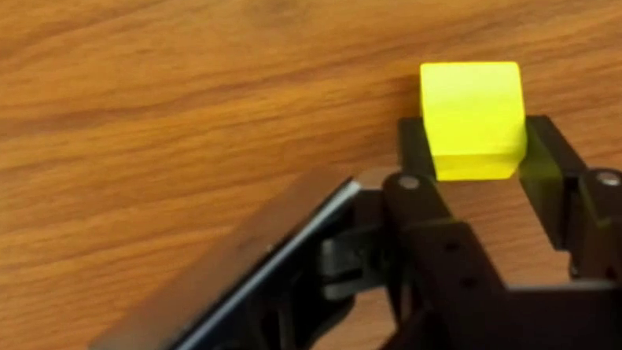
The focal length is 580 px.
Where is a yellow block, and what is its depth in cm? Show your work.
Location: (469, 90)
Edge pixels: (472, 63), (475, 179)
Size in pixels = sqrt((475 - 472)^2 + (179 - 63)^2) = 116 px
Real size ≈ 3.4 cm
Distance = focal length * real size / size in pixels = 580 * 3.4 / 116 = 17.0 cm
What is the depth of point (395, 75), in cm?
19.3
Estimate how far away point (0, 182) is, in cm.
19.0
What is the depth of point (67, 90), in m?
0.19
